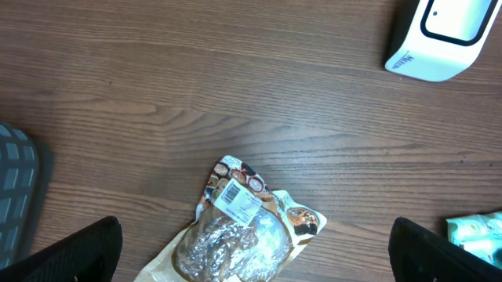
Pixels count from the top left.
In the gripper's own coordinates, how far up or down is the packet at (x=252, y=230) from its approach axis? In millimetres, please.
Down 159 mm.

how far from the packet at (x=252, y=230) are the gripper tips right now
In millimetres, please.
224 mm.

